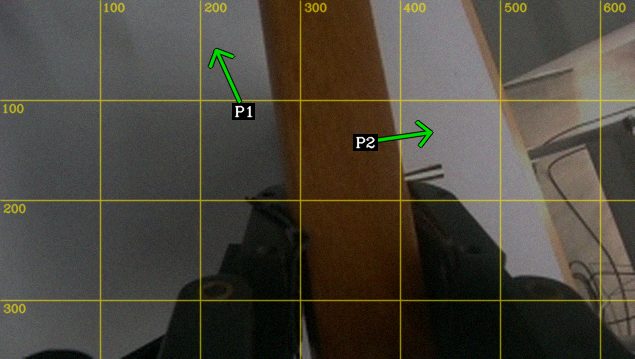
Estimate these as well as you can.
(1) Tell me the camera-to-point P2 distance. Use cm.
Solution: 32.7 centimetres from the camera.
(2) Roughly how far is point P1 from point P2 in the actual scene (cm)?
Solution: Best guess: 16.8 centimetres.
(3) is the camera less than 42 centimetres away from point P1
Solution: yes
